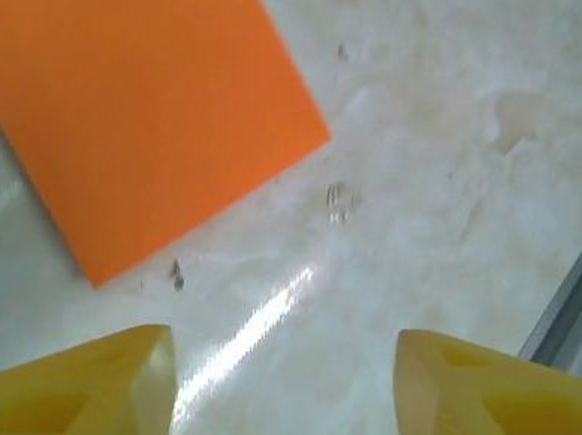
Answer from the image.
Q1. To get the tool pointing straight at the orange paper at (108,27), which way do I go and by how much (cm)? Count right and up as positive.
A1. (-5.3, 2.5)

